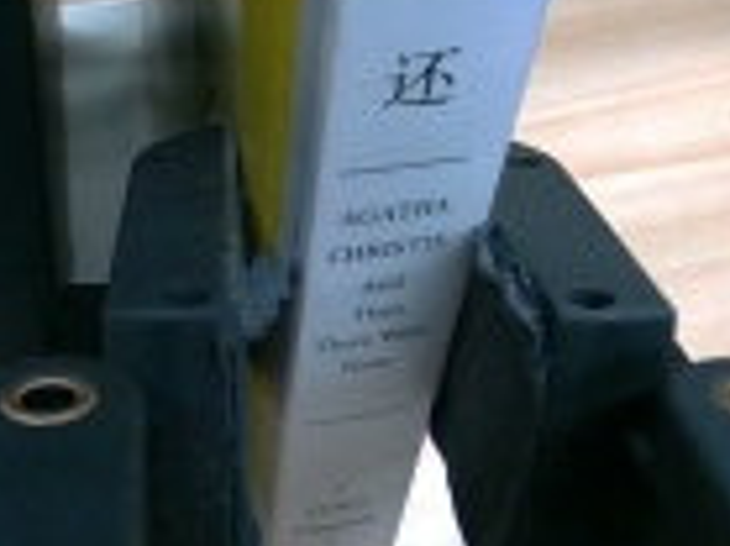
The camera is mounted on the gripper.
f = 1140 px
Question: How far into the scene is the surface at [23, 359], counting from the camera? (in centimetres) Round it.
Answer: 8 centimetres

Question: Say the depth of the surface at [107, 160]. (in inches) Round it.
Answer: 8 inches

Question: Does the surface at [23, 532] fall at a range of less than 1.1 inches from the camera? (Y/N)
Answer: N

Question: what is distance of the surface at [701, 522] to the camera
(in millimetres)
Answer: 71 millimetres

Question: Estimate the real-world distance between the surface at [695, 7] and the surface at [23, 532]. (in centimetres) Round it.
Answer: 23 centimetres

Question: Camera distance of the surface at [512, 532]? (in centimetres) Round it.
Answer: 9 centimetres

